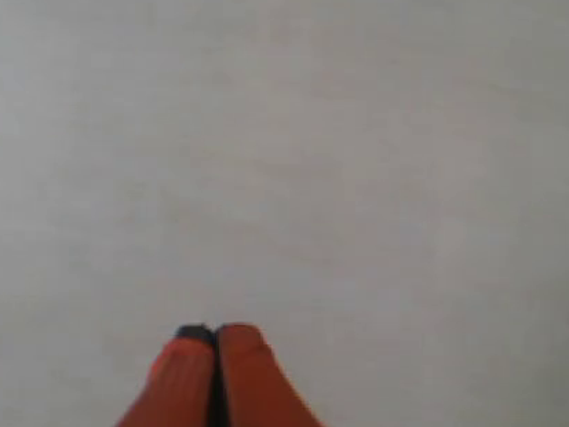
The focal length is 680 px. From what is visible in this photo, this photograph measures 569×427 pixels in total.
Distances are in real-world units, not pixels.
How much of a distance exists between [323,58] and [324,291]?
0.256 feet

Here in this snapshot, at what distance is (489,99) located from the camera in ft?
0.736

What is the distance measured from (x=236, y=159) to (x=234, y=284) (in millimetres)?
43

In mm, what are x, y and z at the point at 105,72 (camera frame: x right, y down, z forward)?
(-62, -49, 229)

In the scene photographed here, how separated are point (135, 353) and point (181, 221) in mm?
50

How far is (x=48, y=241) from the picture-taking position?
0.770ft

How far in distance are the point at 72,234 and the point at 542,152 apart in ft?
0.520

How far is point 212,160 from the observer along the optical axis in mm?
230

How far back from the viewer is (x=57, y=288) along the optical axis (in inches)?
9.29

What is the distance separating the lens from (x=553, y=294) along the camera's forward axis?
0.229m

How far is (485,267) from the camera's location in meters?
0.229

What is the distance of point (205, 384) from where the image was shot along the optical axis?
94 millimetres

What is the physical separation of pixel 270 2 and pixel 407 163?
70mm

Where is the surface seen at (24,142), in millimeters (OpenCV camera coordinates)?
(-91, -25, 231)

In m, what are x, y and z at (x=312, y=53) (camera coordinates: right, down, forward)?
(0.009, -0.053, 0.226)

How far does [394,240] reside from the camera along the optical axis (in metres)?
0.230

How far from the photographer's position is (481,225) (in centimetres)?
22.8

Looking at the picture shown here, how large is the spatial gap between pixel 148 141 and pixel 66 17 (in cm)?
5.1
